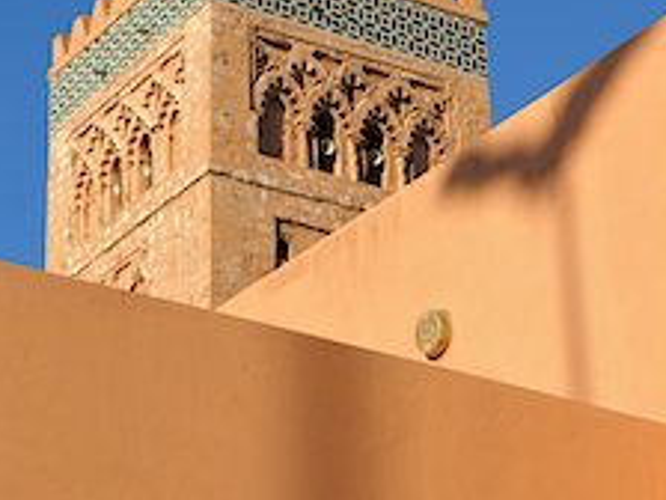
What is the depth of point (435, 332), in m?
15.016
